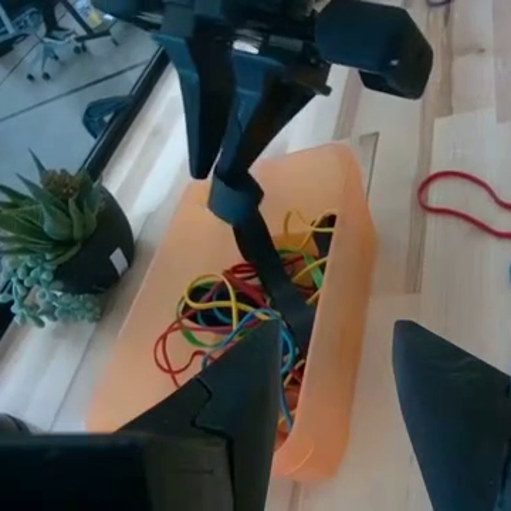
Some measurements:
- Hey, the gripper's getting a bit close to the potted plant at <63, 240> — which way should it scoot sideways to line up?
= left
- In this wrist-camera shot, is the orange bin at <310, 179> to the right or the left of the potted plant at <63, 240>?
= right
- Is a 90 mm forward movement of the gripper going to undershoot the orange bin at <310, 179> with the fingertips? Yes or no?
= Yes.
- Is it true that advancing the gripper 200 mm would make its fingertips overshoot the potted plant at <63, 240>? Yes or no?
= No.
